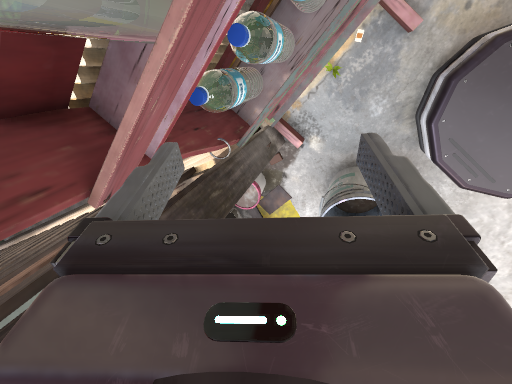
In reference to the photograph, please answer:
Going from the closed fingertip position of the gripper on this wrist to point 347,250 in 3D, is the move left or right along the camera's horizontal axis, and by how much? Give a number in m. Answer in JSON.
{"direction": "right", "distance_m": 0.017}

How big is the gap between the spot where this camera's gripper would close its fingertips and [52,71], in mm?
356

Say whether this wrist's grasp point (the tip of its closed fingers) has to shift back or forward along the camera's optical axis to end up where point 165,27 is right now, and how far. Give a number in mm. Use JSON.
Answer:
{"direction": "forward", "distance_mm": 56}

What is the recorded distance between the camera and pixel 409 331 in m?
0.049

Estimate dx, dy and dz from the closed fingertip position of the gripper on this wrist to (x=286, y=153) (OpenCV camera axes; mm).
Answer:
(144, -165, 1102)

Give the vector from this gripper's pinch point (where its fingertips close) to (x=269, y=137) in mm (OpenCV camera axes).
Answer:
(50, -206, 924)

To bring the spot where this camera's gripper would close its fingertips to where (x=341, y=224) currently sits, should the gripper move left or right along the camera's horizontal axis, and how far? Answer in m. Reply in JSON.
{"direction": "right", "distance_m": 0.018}

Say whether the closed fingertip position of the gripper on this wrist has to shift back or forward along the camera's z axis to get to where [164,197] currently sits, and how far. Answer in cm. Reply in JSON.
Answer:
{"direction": "back", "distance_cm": 2.3}

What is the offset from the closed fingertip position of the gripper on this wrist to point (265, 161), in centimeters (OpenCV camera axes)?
(2.8, -8.9, 79.5)

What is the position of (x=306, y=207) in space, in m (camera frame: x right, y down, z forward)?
(0.269, 0.083, 1.365)

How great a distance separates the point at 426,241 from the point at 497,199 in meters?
1.411

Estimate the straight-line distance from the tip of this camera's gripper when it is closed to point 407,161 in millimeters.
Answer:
77

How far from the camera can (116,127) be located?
43.8 centimetres

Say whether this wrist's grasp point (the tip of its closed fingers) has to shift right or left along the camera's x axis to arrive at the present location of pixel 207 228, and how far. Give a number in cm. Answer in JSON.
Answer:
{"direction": "left", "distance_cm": 2.2}

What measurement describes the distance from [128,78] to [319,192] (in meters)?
1.066

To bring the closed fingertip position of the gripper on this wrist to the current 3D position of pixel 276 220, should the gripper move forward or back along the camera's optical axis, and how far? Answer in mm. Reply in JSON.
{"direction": "back", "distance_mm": 84}

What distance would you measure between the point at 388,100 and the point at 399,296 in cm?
117.6

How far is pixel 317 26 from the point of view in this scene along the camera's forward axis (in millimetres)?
650

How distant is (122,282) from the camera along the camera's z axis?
0.208 feet

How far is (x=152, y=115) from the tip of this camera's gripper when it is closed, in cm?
18.7
